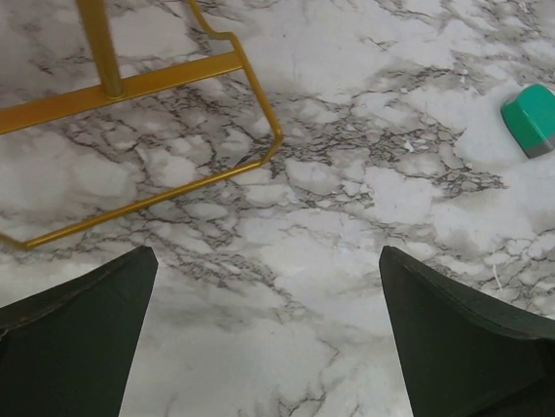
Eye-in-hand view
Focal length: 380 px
[request] Estimate the distance from the camera to the surface at (240, 63).
[reply] roughly 0.220 metres
[request] Measure how far the surface at (290, 213) and the surface at (128, 154) are from each other.
[reply] roughly 0.110 metres
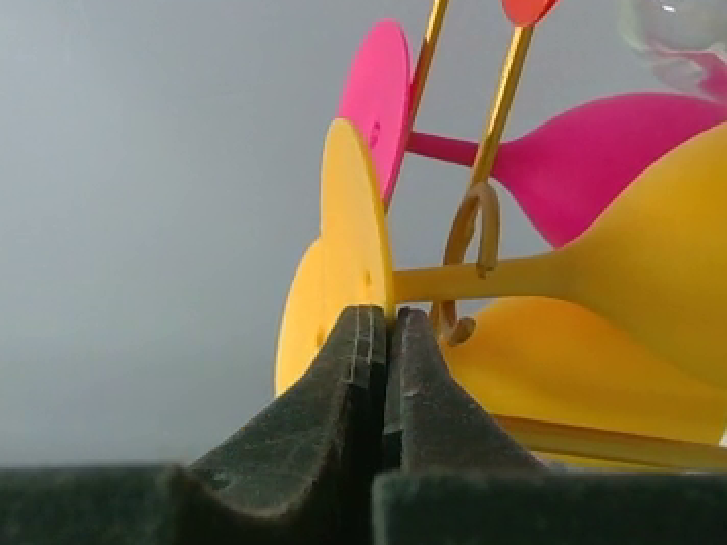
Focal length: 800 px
[request] Estimate the distance from the camera to the surface at (266, 60).
[reply] roughly 0.589 metres
[request] Measure how far the surface at (58, 441) and the surface at (570, 219) are from each other.
[reply] roughly 0.681 metres
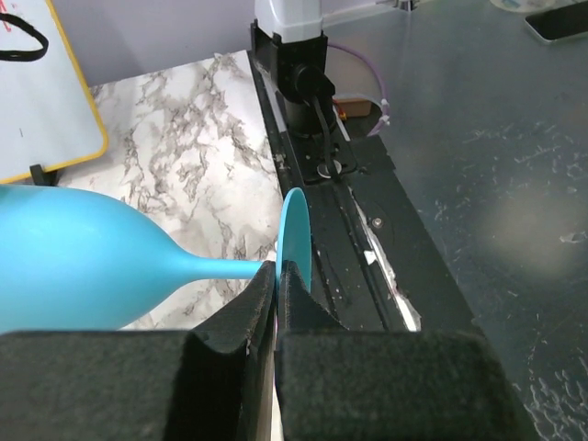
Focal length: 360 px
[request] Estimate the distance from the camera to the surface at (260, 16).
[reply] roughly 0.374 metres
[request] Measure how far the surface at (453, 58) and the surface at (537, 218) are from each other.
[reply] roughly 0.310 metres
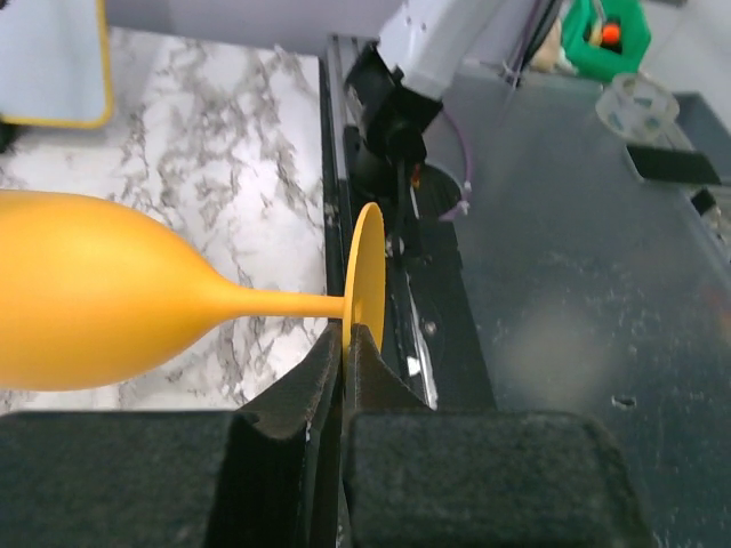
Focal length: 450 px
[request] Estimate the distance from the camera to the surface at (43, 97).
[reply] roughly 0.428 metres
[request] Measure how far the surface at (153, 285) and the surface at (554, 138) are from each other.
[reply] roughly 0.640 metres
